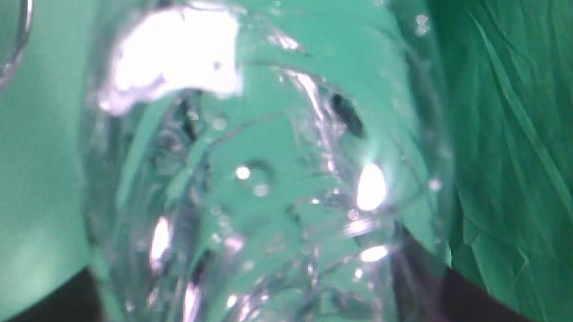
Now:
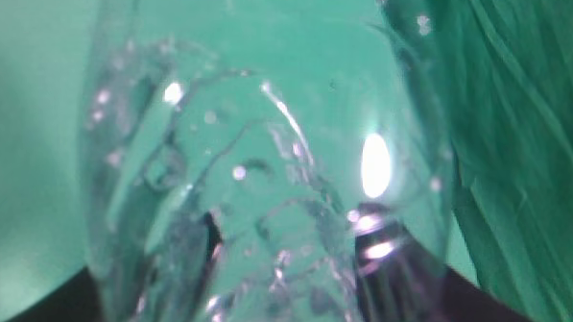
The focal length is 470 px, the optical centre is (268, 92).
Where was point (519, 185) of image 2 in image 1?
[522, 249]
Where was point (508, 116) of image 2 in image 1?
[516, 176]
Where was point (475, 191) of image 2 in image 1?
[476, 249]
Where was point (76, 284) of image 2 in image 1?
on the gripper
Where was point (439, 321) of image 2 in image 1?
on the gripper
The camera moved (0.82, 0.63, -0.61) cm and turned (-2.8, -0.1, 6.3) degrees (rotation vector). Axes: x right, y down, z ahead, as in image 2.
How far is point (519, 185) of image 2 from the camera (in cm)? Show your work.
Same point in image 1: (522, 249)
Lens distortion: small
Without the rotation = (522, 249) rotated by (2.8, 0.1, -6.3) degrees = (534, 196)
Parallax in x = 534 − 519 = 15 px
Pixels from centre = 534 − 268 = 266 px
Depth = (focal length × move right − pixels from centre × move ahead) / parallax = (470 × 0.82 − 266 × (-0.61)) / 15 = (385.4 − (-162.26)) / 15 = 547.66 / 15 = 36.5 cm
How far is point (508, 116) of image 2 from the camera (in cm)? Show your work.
Same point in image 1: (516, 176)
Lens distortion: small
Without the rotation = (516, 176) rotated by (2.8, 0.1, -6.3) degrees = (522, 125)
Parallax in x = 522 − 508 = 14 px
Pixels from centre = 522 − 268 = 254 px
Depth = (focal length × move right − pixels from centre × move ahead) / parallax = (470 × 0.82 − 254 × (-0.61)) / 14 = (385.4 − (-154.94)) / 14 = 540.34 / 14 = 38.6 cm
